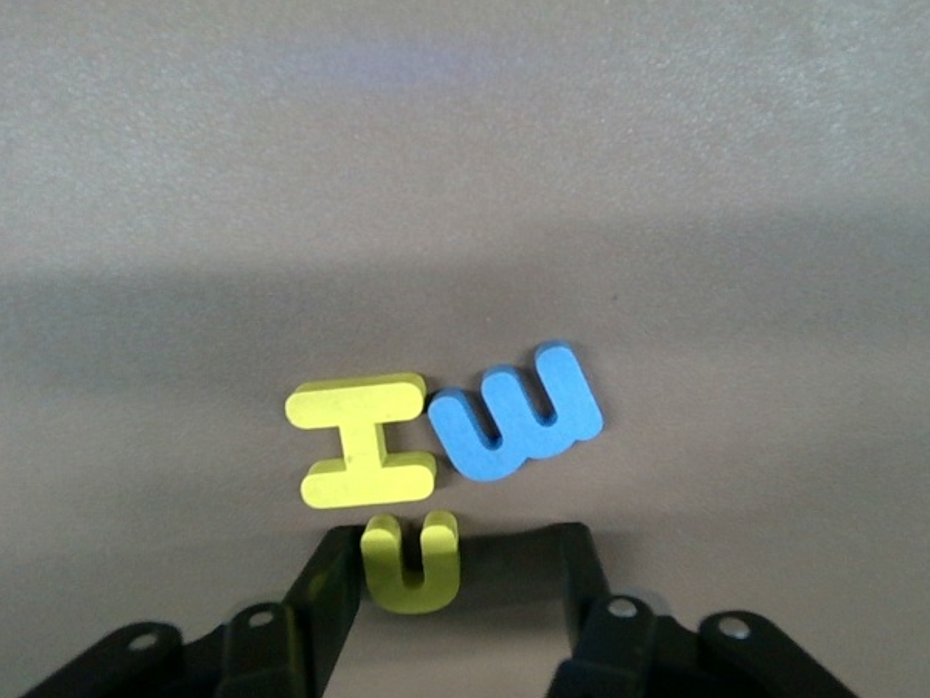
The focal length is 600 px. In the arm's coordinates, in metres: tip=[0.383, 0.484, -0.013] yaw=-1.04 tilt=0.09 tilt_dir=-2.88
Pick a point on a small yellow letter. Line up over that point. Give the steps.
Small yellow letter: pixel (413, 596)
Spot straight below the gripper: (459, 551)
Gap right in the picture ≈ -0.010 m
Gap up in the picture ≈ -0.002 m
Picture right, in the arm's axes = (cos(yaw), sin(yaw)) = (cos(-1.04), sin(-1.04)) = (0.506, -0.862)
Picture up, in the arm's axes = (-sin(yaw), cos(yaw)) = (0.862, 0.506)
Move = gap right × picture right + gap up × picture up = -0.010 × (0.506, -0.862) + (-0.002) × (0.862, 0.506) = (-0.007, 0.008) m
Target = tip + move = (0.383, 0.484) + (-0.007, 0.008) = (0.376, 0.492) m
Length of the move = √((-0.007)² + 0.008²) = 0.011 m
Lined up before moving (within 0.02 m)? 0.011 < 0.02, so yes
